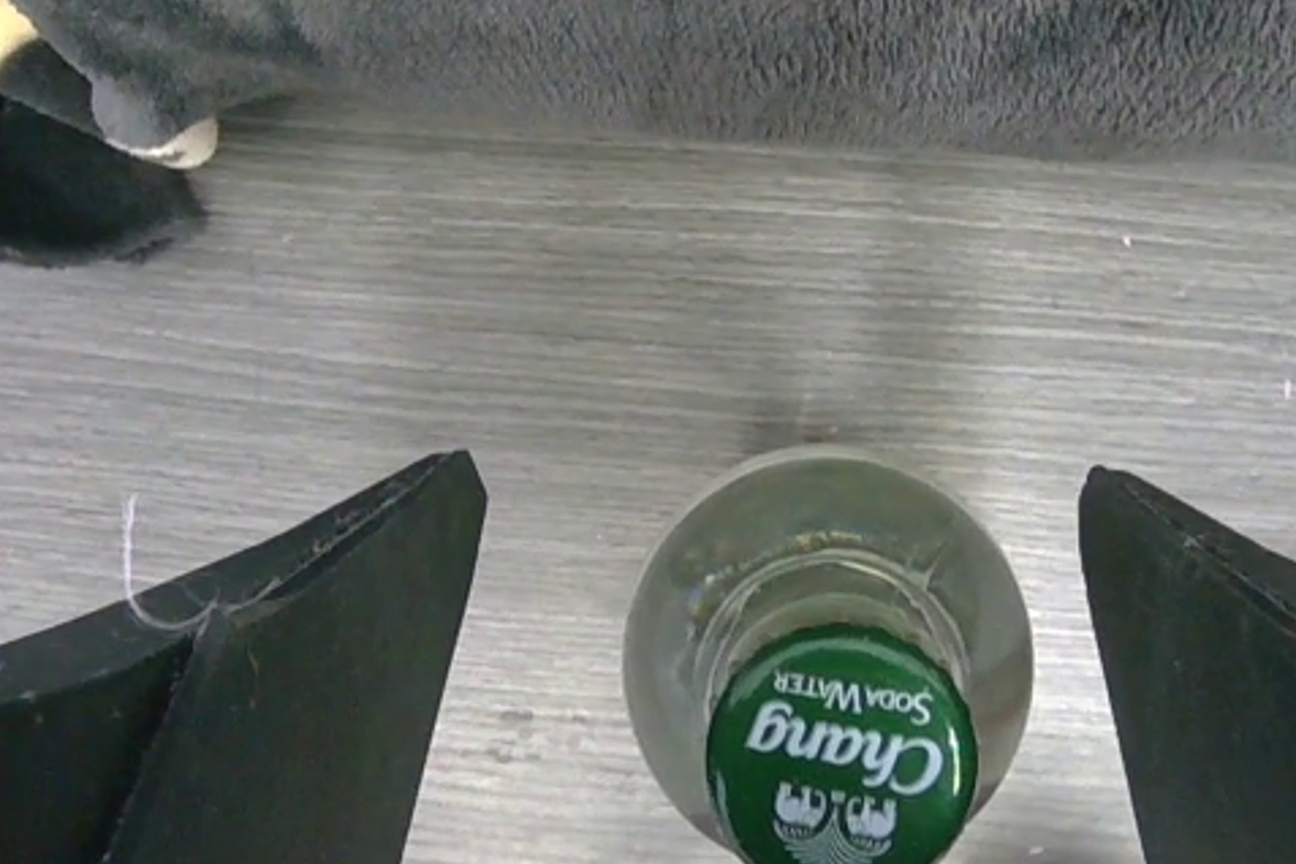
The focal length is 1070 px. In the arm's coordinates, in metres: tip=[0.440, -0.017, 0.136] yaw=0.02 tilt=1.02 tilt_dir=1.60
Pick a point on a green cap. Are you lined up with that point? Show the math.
Green cap: at (843, 762)
Where the gripper would land if it went straight down: (787, 500)
Offset right in the picture: about 0.007 m
Offset up in the picture: about -0.027 m
Picture right, in the arm's axes = (cos(yaw), sin(yaw)) = (cos(0.02), sin(0.02)) = (1.000, 0.020)
Picture up, in the arm's axes = (-sin(yaw), cos(yaw)) = (-0.020, 1.000)
Move = offset right * picture right + offset up * picture up = 0.007 * (1.000, 0.020) + (-0.027) * (-0.020, 1.000) = (0.008, -0.027) m
Target = tip + move = (0.440, -0.017) + (0.008, -0.027) = (0.448, -0.044) m
Distance to move = sqrt(0.008^2 + (-0.027)^2) = 0.028 m
Lined up (within 0.02 m)? 0.028 >= 0.02, so no
